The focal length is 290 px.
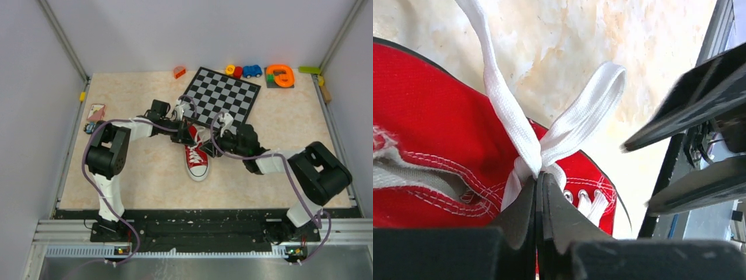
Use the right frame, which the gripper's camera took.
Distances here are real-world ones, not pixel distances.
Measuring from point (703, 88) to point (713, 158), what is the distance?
485 millimetres

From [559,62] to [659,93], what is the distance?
0.209 metres

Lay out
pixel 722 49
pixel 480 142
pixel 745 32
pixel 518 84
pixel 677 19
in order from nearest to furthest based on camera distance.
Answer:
pixel 480 142 → pixel 518 84 → pixel 677 19 → pixel 722 49 → pixel 745 32

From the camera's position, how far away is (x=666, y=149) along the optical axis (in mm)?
415

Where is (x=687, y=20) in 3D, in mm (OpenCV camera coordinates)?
(193, -182, 452)

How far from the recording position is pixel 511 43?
0.182 m

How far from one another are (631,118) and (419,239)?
0.309m

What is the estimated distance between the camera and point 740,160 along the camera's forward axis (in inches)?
6.36

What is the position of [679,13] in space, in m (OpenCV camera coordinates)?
(0.169, -0.180, 0.421)

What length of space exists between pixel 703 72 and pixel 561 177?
0.107 m

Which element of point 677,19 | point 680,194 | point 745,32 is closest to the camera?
point 680,194

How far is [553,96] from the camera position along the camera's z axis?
0.218 metres

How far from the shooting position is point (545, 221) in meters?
0.083

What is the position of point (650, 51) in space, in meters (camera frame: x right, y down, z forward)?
(0.107, -0.105, 0.350)

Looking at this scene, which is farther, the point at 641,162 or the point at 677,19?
the point at 677,19

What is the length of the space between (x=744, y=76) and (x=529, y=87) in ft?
0.396

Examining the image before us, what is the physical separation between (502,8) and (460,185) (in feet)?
0.368

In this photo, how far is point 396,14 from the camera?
12.7 cm

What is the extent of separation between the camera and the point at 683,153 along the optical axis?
1.542 feet

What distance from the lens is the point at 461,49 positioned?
0.154 m

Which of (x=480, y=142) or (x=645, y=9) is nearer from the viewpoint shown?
(x=480, y=142)

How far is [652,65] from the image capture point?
1.175 ft
